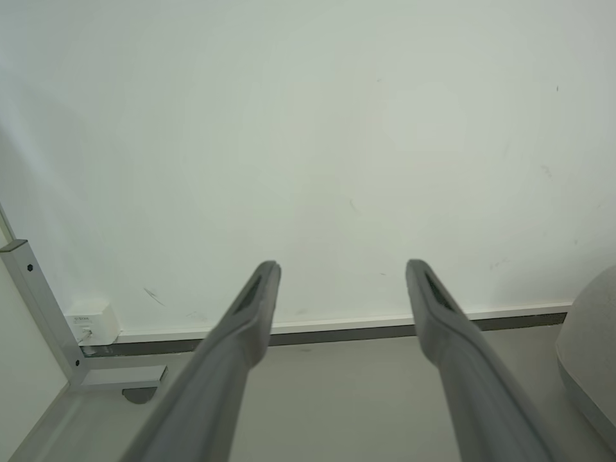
Estimate the distance from the camera to the spot at pixel column 38, row 290. -> Its depth is about 21 inches.
Which is further off, the spot at pixel column 392, row 70 or the spot at pixel column 450, row 222? -> The spot at pixel column 450, row 222.
In this picture, how far from the camera is the spot at pixel column 52, row 446? -> 23 inches from the camera.
Can you see whether the spot at pixel column 613, row 416 or the spot at pixel column 511, row 338 is farther from the camera? -> The more distant is the spot at pixel column 511, row 338.
What is the distance between the camera and the spot at pixel column 294, row 395? -> Maybe 25 inches.
Distance of the spot at pixel column 294, row 395 relative to the spot at pixel column 613, row 416? -> 21 inches
how far away is the spot at pixel column 392, row 70 from the spot at pixel column 38, row 290 -> Straight line: 27 inches.
How far is the spot at pixel column 52, row 446 to the spot at pixel column 511, row 338? -> About 38 inches apart.
